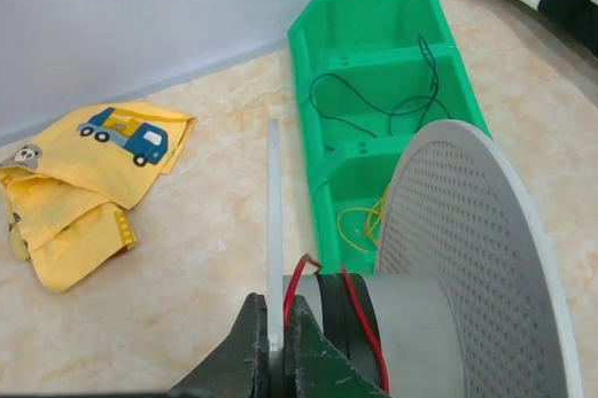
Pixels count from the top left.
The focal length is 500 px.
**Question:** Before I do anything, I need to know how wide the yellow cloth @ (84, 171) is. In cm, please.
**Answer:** 26 centimetres

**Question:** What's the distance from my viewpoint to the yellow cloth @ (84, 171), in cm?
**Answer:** 56 centimetres

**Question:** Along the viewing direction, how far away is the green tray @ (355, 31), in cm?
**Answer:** 64 centimetres

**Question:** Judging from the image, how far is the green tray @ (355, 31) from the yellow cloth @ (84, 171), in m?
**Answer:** 0.38 metres

